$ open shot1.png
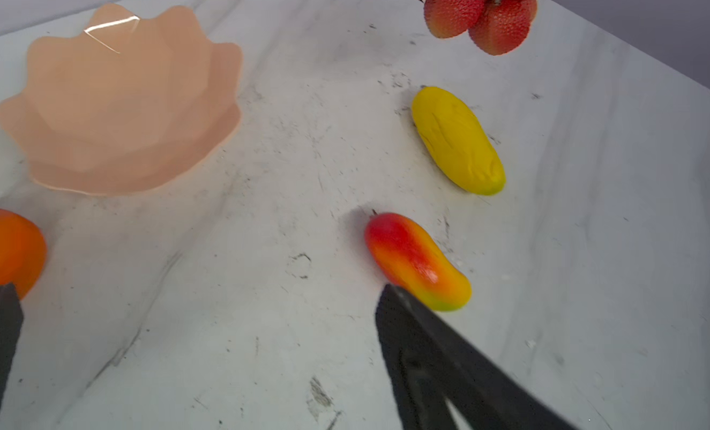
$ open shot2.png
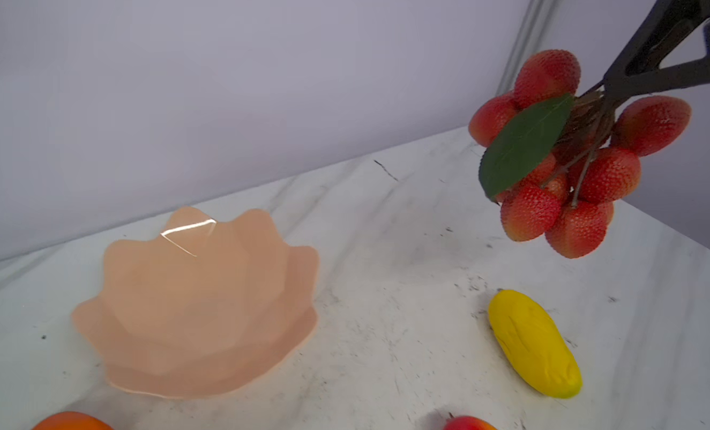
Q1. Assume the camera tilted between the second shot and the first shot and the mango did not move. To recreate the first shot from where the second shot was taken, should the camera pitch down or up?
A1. Down

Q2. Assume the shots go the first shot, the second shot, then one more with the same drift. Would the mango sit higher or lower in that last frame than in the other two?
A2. Lower

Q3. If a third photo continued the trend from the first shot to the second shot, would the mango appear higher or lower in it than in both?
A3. Lower

